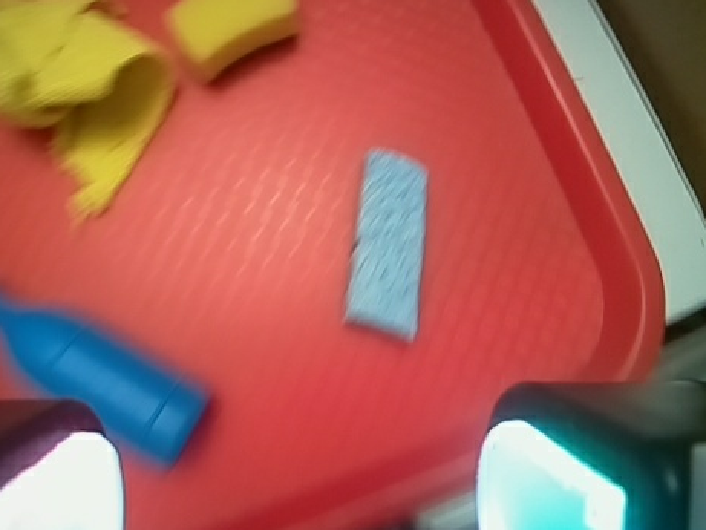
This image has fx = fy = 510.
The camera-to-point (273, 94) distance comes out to twenty-two centimetres.
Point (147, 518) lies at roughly nineteen centimetres from the camera.
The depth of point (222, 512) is twenty centimetres.
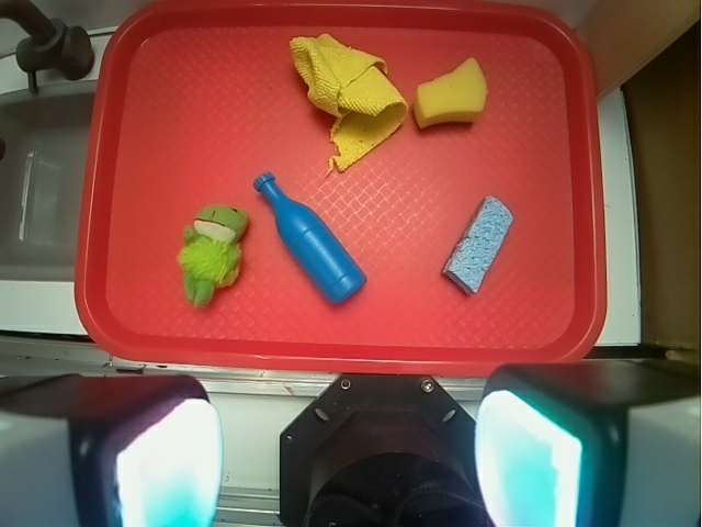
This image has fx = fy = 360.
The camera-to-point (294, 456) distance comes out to twenty-six centimetres.
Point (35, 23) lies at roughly twenty-six centimetres from the camera.
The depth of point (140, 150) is thirty centimetres.
